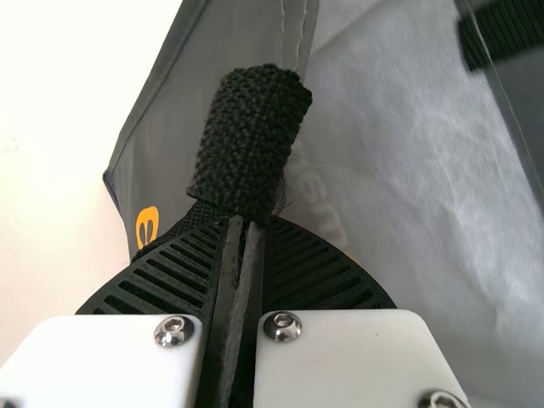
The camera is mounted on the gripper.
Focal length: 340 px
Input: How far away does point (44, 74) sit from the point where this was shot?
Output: ~40.4cm
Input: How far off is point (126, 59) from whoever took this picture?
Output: ~46.1cm
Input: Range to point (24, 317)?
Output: ~34.3cm
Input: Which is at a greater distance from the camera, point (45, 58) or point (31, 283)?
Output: Point (45, 58)
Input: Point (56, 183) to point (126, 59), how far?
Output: ~19.9cm
